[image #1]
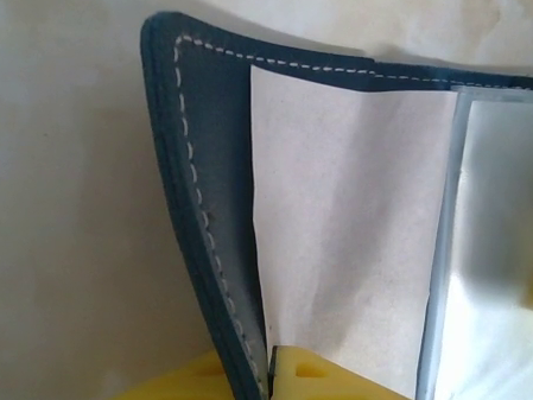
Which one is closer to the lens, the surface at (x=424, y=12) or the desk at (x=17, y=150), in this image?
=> The desk at (x=17, y=150).
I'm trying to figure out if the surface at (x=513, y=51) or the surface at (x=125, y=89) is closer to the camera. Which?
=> The surface at (x=125, y=89).
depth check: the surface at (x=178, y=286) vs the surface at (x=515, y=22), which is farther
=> The surface at (x=515, y=22).
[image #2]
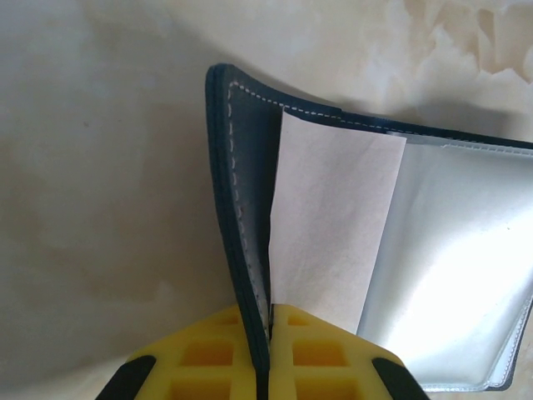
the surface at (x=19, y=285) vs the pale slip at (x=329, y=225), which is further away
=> The pale slip at (x=329, y=225).
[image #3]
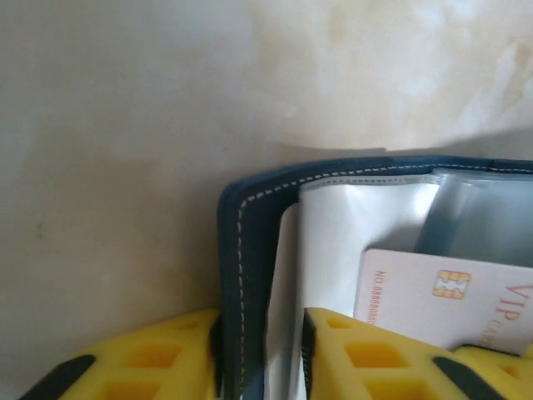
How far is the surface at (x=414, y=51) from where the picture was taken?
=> Approximately 8.3 cm.
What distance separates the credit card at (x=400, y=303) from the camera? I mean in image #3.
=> Approximately 10.5 cm.
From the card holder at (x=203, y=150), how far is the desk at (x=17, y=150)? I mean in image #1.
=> Approximately 3.0 cm.
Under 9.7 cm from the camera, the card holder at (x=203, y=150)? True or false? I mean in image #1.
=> True.
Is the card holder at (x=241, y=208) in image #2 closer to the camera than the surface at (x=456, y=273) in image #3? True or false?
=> True.
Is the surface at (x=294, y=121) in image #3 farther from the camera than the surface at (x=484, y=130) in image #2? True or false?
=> False.
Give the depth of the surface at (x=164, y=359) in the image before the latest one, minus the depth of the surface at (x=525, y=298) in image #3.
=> -3.4 cm.
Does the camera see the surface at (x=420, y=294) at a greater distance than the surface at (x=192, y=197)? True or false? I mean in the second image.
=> True.
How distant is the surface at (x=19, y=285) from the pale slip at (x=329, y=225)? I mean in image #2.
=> Approximately 8.5 cm.
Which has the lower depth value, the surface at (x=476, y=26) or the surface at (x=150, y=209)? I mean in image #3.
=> The surface at (x=150, y=209).
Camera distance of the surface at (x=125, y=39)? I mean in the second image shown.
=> Approximately 7.4 cm.
